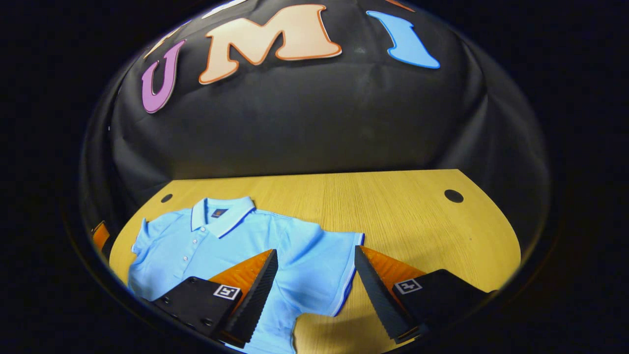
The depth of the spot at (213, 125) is 0.341 meters.
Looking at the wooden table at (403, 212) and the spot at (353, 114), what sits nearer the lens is the wooden table at (403, 212).
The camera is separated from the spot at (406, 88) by 0.282 meters.
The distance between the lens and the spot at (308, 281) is 0.164 meters.
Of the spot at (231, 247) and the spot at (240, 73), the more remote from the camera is the spot at (240, 73).
